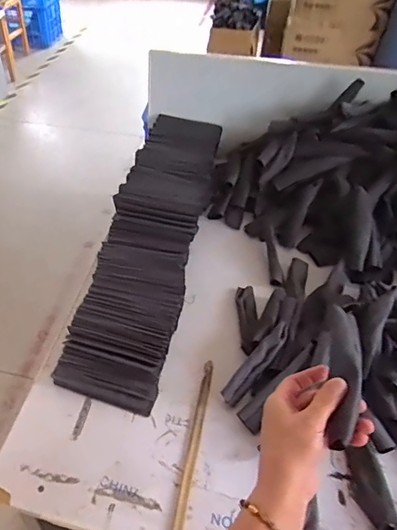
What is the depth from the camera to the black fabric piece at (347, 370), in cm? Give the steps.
Edge pixels: (338, 304), (339, 450)
Actual size across the line of sight ≈ 15.3 cm
Size in the image = √((339 − 338)² + (450 − 304)²) = 146 px
Focal length ≈ 440 px
Distance = focal length × actual size ÷ size in the image = 440 × 15.3 ÷ 146 = 46.1 cm
